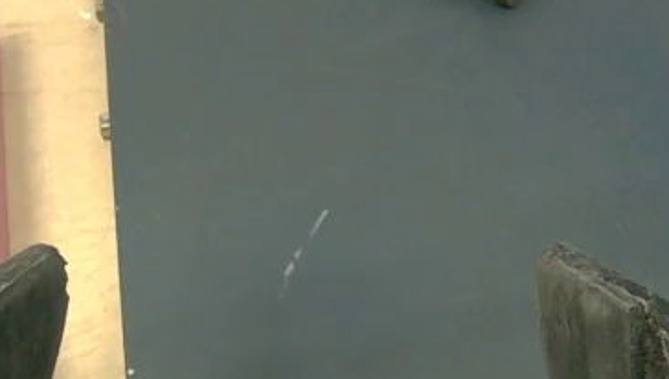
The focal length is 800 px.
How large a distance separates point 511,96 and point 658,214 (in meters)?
0.061

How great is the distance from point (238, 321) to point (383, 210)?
0.055 meters

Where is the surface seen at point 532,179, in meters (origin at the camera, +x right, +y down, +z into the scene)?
(0.060, -0.003, 0.247)

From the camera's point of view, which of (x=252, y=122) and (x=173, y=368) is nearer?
(x=173, y=368)

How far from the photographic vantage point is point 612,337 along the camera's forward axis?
11.4 cm

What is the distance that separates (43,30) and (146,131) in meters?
0.128

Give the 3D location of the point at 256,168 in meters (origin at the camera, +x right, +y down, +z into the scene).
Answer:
(-0.024, -0.007, 0.248)

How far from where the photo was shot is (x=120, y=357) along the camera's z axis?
10.01 inches

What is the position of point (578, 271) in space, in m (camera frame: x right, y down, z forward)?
(0.039, 0.013, 0.130)

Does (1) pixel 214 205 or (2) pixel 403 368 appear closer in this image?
(2) pixel 403 368

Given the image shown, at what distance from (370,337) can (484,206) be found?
2.22 inches

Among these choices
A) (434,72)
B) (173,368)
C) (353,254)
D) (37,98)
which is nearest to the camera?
(173,368)

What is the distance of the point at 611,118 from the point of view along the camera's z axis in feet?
0.866

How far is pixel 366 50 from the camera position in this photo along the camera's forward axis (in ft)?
0.927

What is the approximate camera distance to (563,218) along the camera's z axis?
239mm

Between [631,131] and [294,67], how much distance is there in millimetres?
113

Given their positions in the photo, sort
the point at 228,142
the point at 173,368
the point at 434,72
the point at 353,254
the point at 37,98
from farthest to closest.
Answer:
the point at 37,98
the point at 434,72
the point at 228,142
the point at 353,254
the point at 173,368

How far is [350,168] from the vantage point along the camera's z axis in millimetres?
249

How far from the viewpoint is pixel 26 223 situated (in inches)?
11.30

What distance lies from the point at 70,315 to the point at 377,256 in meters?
0.108

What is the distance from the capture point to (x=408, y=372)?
207mm

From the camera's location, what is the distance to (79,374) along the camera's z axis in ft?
0.820
